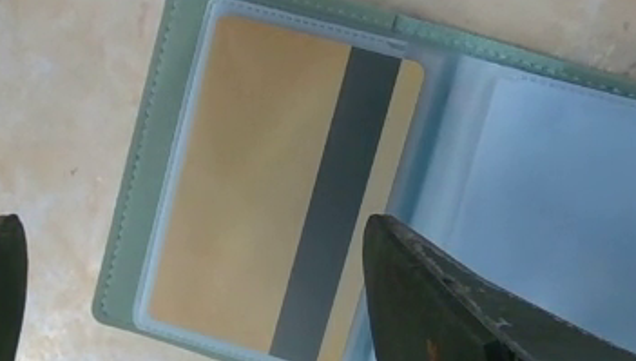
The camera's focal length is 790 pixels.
The distance between the lens and the spot at pixel 11,187 is 28 cm.
The distance between the lens and the spot at pixel 528,133 is 19 cm.
The spot at pixel 241,75 is at a depth of 20 cm.
Relative to the camera, the spot at pixel 491,122 sits at a depth of 19 cm.
The distance from the camera to the spot at pixel 205,195 is 21 cm.
